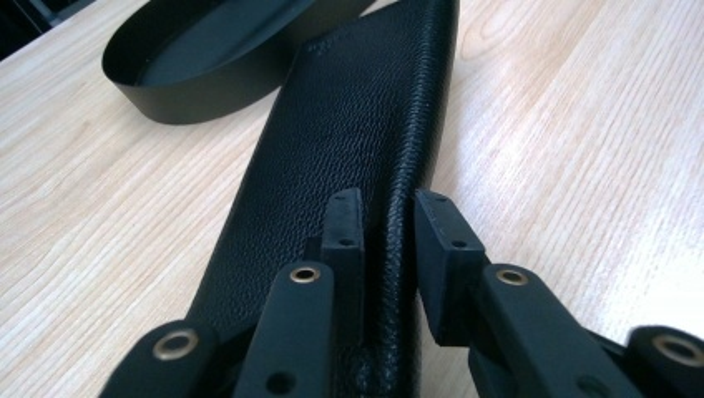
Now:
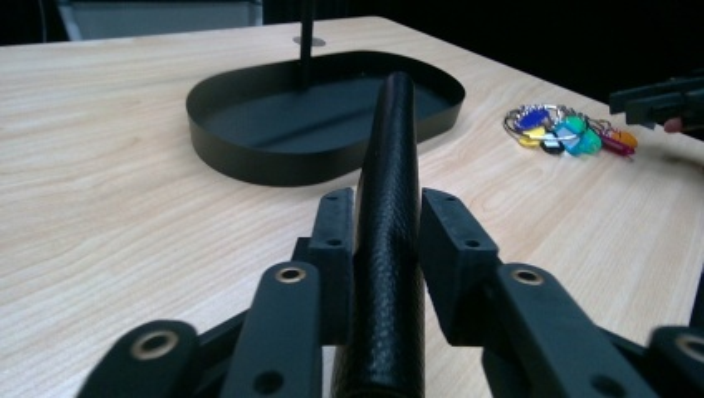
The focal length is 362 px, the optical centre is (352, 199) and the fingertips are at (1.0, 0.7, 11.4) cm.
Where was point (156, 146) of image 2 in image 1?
[105, 123]
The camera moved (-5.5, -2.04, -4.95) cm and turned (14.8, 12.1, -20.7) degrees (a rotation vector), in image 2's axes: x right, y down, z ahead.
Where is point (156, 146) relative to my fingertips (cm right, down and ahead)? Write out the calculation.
In image 1: (105, 123)
Lens distortion: small
With the camera's turn undone = (105, 123) rotated by (-14.8, -12.1, 20.7) degrees = (28, 105)
Disparity in x = 28 - 156 = -128 px
Pixels from centre = 28 - 352 = -324 px
Depth = (focal length * move right - pixels from centre * move ahead) / disparity = (362 * (-5.5) - (-324) * (-4.95)) / (-128) = (-1991 - 1603.8) / (-128) = -3594.8 / (-128) = 28.1 cm
Right of the camera = (x - centre x) * depth / focal length = (156 - 352) * 28.1 / 362 = -15.2 cm
Down from the camera = (y - centre y) * depth / focal length = (146 - 199) * 28.1 / 362 = -4.1 cm
Offset = (right, down, depth) - fingertips = (-15.2, -4.1, 28.1) - (1.0, 0.7, 11.4) = (-16.2, -4.8, 16.7) cm
If I closed now, would that point be between the fingertips? no
